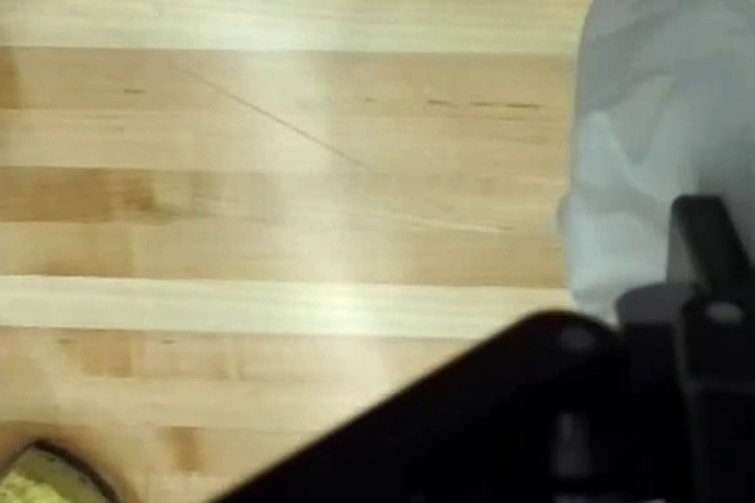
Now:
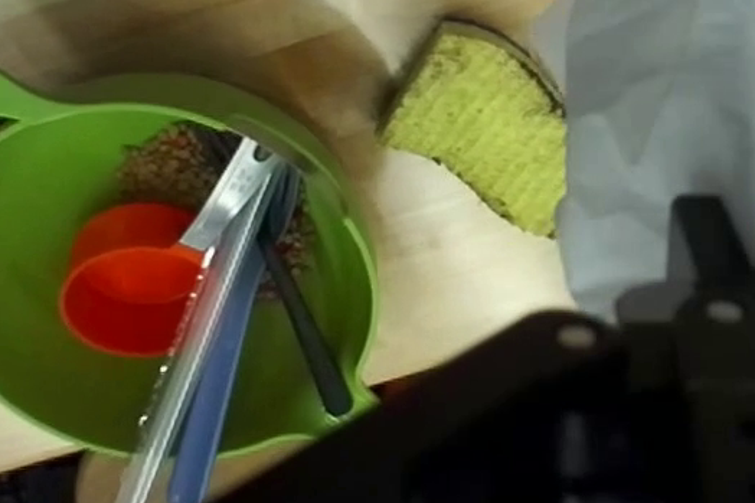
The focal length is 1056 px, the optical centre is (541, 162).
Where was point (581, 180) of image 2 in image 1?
moved
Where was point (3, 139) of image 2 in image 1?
out of view
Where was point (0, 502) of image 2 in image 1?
out of view
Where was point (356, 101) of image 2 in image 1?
out of view
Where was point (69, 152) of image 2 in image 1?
out of view
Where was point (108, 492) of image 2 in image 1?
out of view
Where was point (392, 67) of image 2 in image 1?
out of view
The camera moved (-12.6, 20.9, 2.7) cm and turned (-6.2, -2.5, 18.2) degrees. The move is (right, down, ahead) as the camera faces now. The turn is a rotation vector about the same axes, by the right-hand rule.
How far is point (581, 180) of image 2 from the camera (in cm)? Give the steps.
In image 1: it moved, so can't triangulate
Depth by eye ≈ 17.7 cm
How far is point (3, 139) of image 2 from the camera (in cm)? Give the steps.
In image 1: out of view, so can't triangulate
Depth by eye ≈ 42.5 cm
